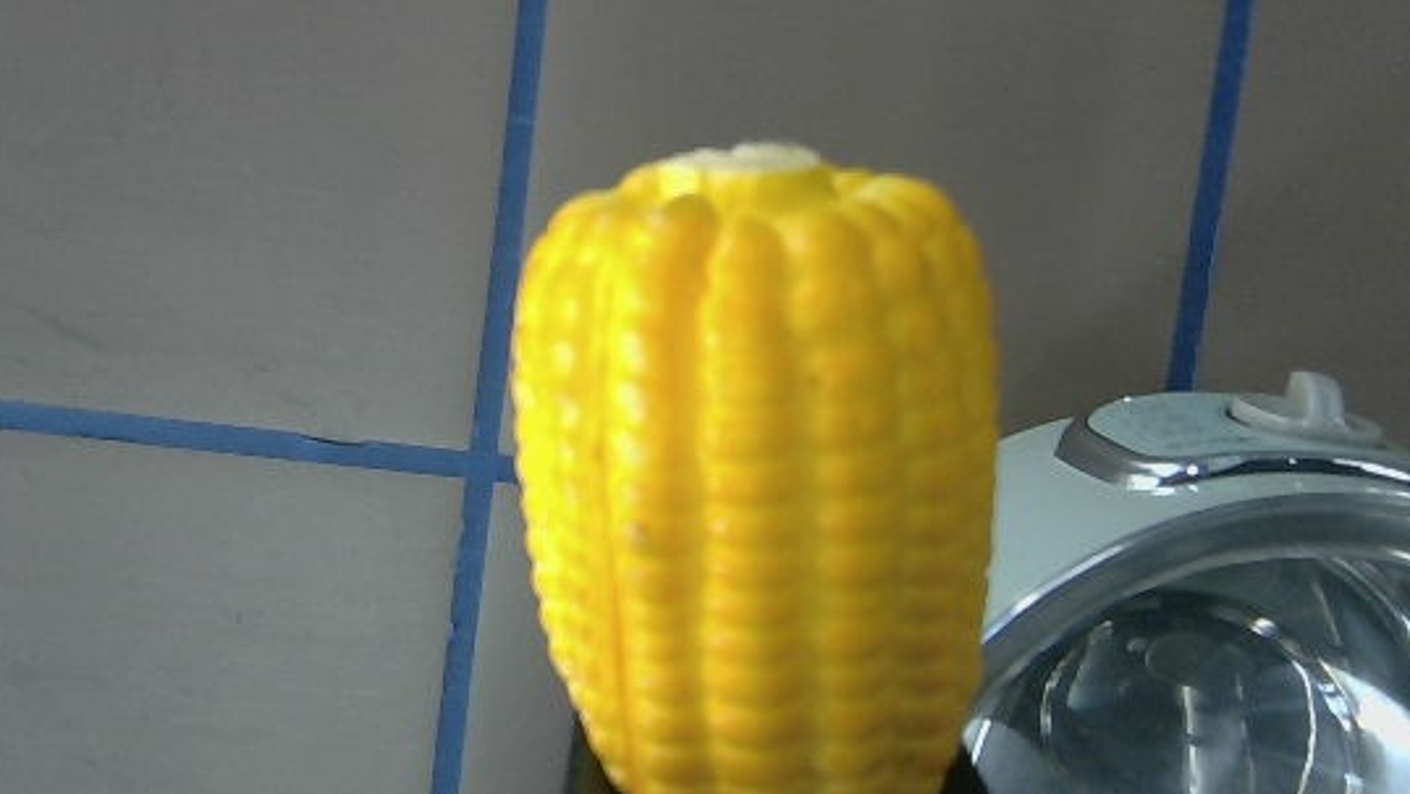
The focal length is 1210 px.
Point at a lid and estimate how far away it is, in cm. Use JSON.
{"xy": [1261, 674], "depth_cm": 39.2}
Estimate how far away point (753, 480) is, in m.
0.111
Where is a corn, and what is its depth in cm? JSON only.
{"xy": [753, 349], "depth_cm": 10.9}
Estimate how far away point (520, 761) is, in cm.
43.4
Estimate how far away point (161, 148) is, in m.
0.417
